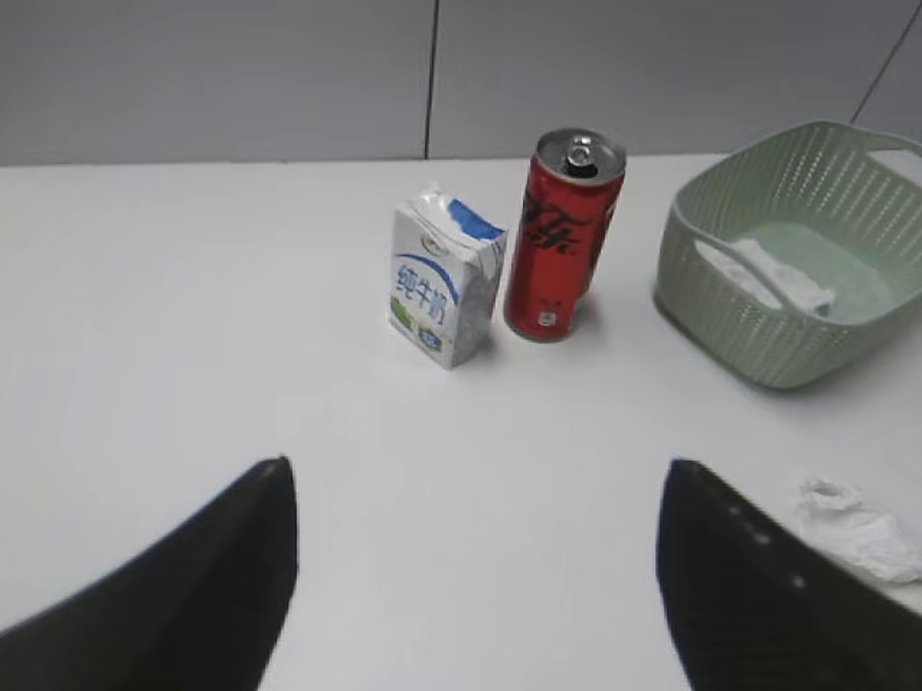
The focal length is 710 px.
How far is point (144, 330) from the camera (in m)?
0.47
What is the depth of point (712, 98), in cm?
64.1
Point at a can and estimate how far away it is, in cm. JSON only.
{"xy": [578, 166], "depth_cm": 40.7}
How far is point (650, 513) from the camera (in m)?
0.42
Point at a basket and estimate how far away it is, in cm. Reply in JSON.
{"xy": [811, 193], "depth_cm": 58.5}
